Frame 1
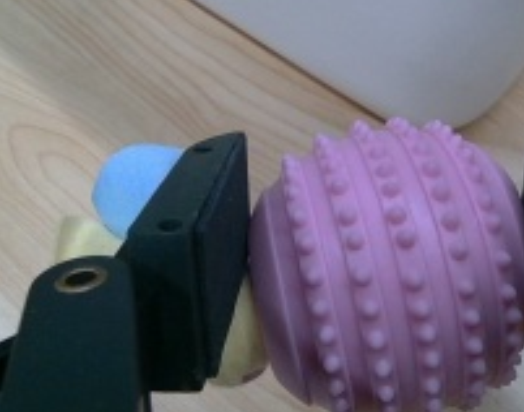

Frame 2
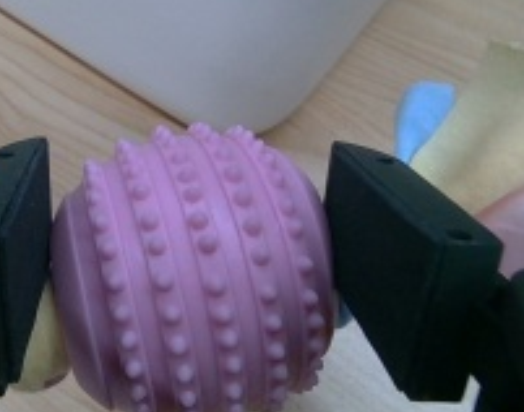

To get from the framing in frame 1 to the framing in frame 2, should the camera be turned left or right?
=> right
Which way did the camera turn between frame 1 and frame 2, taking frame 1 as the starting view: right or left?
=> right
